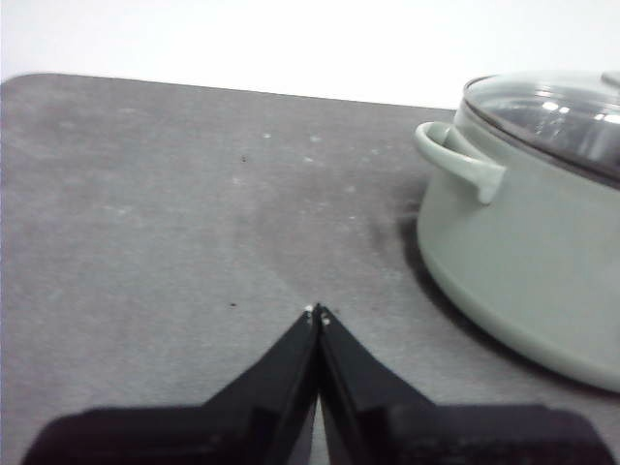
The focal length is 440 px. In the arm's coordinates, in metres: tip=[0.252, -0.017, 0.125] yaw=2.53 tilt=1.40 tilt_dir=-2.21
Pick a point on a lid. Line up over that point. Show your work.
Lid: at (565, 113)
Where the gripper would land: below the image
Error right in the image ~ 0.209 m
Error up in the image ~ 0.272 m
Image right, in the arm's axes = (cos(yaw), sin(yaw)) = (cos(2.53), sin(2.53)) = (-0.819, 0.574)
Image up, in the arm's axes = (-sin(yaw), cos(yaw)) = (-0.574, -0.819)
Move = error right * image right + error up * image up = 0.209 * (-0.819, 0.574) + 0.272 * (-0.574, -0.819) = (-0.327, -0.103) m
Goal = tip + move = (0.252, -0.017) + (-0.327, -0.103) = (-0.075, -0.120) m
Distance to move = sqrt((-0.327)**2 + (-0.103)**2) = 0.343 m
Lined up to begin with (within 0.02 m)? 0.343 >= 0.02, so no
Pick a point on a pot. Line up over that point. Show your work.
Pot: at (519, 218)
Where the gripper would land: below the image
Error right in the image ~ 0.117 m
Error up in the image ~ 0.117 m
Image right, in the arm's axes = (cos(yaw), sin(yaw)) = (cos(2.53), sin(2.53)) = (-0.819, 0.574)
Image up, in the arm's axes = (-sin(yaw), cos(yaw)) = (-0.574, -0.819)
Move = error right * image right + error up * image up = 0.117 * (-0.819, 0.574) + 0.117 * (-0.574, -0.819) = (-0.163, -0.029) m
Goal = tip + move = (0.252, -0.017) + (-0.163, -0.029) = (0.089, -0.046) m
Distance to move = sqrt((-0.163)**2 + (-0.029)**2) = 0.166 m
Lined up to begin with (within 0.02 m)? 0.166 >= 0.02, so no
